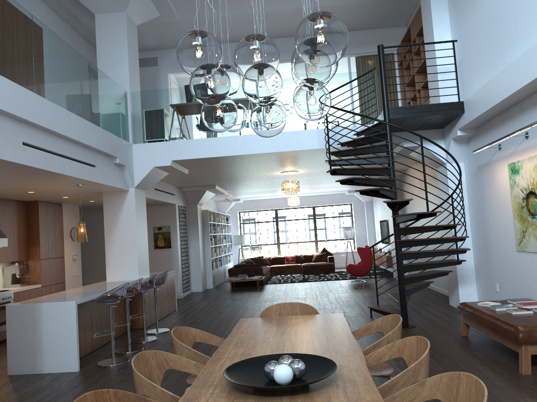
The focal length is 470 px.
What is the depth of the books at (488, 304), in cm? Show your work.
Endpoints: (477, 304), (500, 304)
Actual size ≈ 29.7 cm
Apparent size = 500 − 477 = 23 px
Distance from the camera = focal length × actual size ÷ apparent size = 470 × 29.7 ÷ 23 = 606.9 cm
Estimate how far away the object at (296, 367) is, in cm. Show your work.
Endpoints: (297, 358), (297, 379)
Actual size ≈ 10.8 cm
Apparent size = 379 − 358 = 21 px
Distance from the camera = focal length × actual size ÷ apparent size = 470 × 10.8 ÷ 21 = 241.7 cm
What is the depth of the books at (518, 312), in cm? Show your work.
Endpoints: (506, 311), (533, 312)
Actual size ≈ 30.4 cm
Apparent size = √((533 − 506)² + (312 − 311)²) = 27 px
Distance from the camera = focal length × actual size ÷ apparent size = 470 × 30.4 ÷ 27 = 529.2 cm
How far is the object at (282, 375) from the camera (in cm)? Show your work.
Endpoints: (283, 364), (283, 385)
Actual size ≈ 10.8 cm
Apparent size = 385 − 364 = 21 px
Distance from the camera = focal length × actual size ÷ apparent size = 470 × 10.8 ÷ 21 = 241.7 cm
